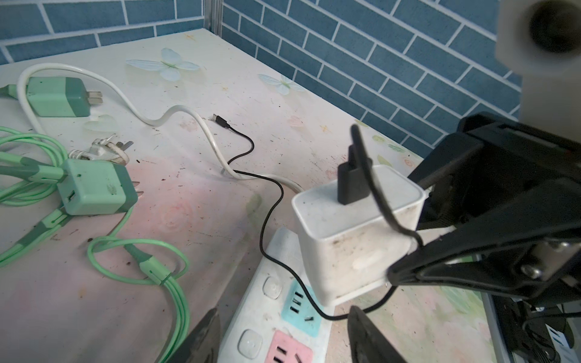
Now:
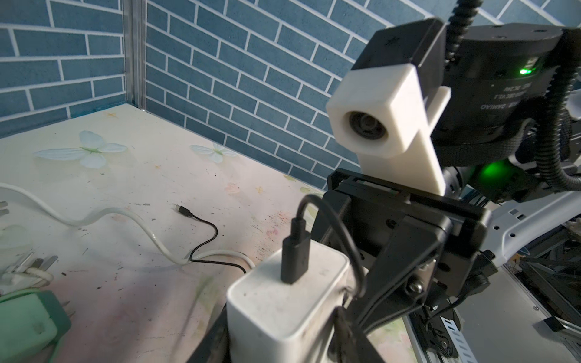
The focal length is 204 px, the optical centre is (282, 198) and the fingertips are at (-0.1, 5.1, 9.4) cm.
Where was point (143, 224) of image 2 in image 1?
[208, 133]
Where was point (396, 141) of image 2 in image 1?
out of view
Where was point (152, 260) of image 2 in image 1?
[210, 169]
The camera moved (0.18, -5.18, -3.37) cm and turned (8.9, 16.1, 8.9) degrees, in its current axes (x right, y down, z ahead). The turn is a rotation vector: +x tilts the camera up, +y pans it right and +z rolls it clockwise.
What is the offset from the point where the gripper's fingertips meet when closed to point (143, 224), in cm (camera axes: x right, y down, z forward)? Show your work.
Match in image 1: (208, 133)
Lens distortion: small, but non-square pixels can throw off triangulation
Depth ≈ 27.4 cm
Right of the camera ≈ -18.6 cm
Down from the camera ≈ 3.3 cm
From the fingertips = (right, down, depth) - fingertips = (-18.6, 3.3, 27.4) - (-0.1, 5.1, 9.4) = (-18.5, -1.8, 18.0) cm
Between the fingers? no
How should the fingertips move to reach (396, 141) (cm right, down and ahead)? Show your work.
Match in image 1: out of view, so can't triangulate
Depth ≈ 8.8 cm
Right of the camera = (x - centre x) · depth / focal length = (396 - 282) · 8.8 / 204 = 4.9 cm
Down from the camera = (y - centre y) · depth / focal length = (141 - 198) · 8.8 / 204 = -2.5 cm
From the fingertips = (right, down, depth) - fingertips = (4.9, -2.5, 8.8) - (-0.1, 5.1, 9.4) = (5.0, -7.6, -0.6) cm
Between the fingers? no
